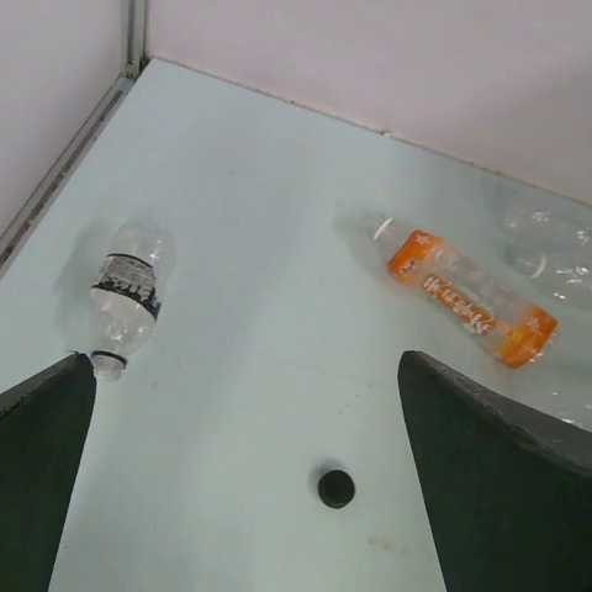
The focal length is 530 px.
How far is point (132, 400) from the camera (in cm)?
45.7
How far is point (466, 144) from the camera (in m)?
0.752
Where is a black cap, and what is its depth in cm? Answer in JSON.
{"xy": [336, 487], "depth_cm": 44.5}
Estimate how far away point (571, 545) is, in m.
0.067
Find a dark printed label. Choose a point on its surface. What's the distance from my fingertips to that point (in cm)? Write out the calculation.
Where the fingertips would meet: pixel (241, 360), depth ≈ 14.9 cm
Dark printed label: pixel (128, 274), depth ≈ 46.0 cm
Forward = object depth - fingertip depth = 46.0 - 14.9 = 31.1 cm
Right of the fingertips ≈ -10.3 cm
Down from the fingertips ≈ -3.7 cm
Total distance = √(forward² + right² + down²) = √(31.1² + (-10.3)² + (-3.7)²) = 33.0 cm
